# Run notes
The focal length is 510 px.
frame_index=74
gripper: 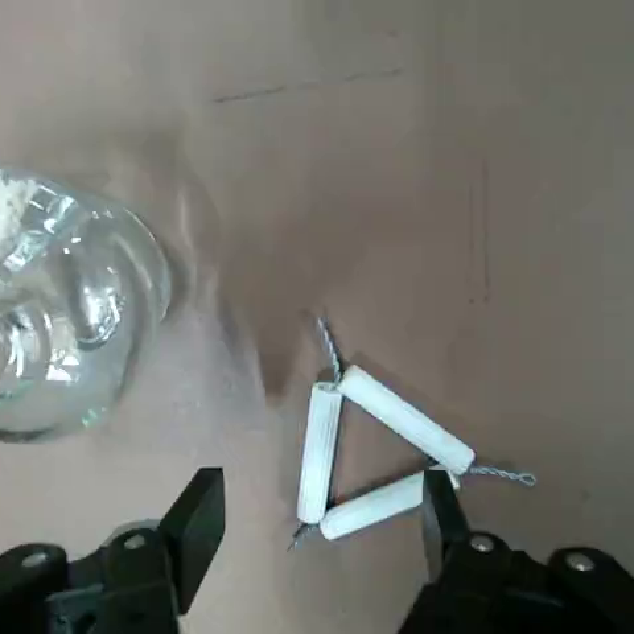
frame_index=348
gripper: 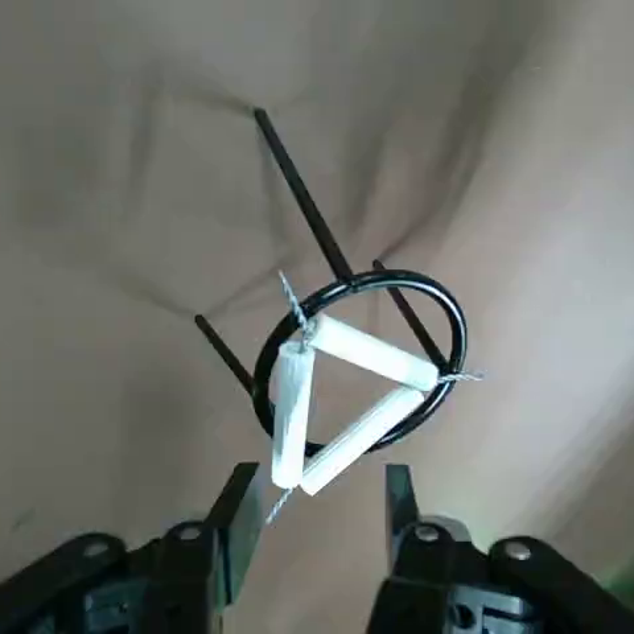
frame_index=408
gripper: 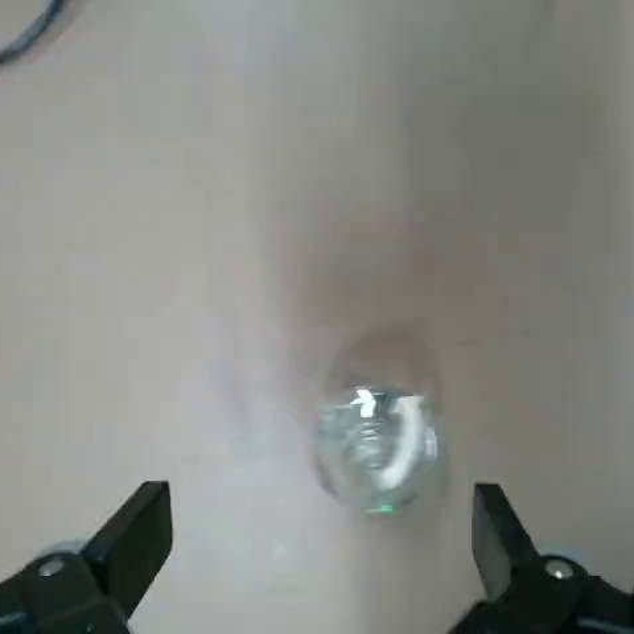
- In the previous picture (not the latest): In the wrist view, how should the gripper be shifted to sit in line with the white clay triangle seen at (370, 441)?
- 14 millimeters right and 4 millimeters up
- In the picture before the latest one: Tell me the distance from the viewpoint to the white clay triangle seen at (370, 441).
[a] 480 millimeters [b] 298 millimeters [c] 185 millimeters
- [c]
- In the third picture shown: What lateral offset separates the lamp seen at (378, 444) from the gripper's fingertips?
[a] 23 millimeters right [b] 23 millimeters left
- [a]
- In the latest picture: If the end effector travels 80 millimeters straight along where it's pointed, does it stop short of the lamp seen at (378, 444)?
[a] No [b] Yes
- [b]
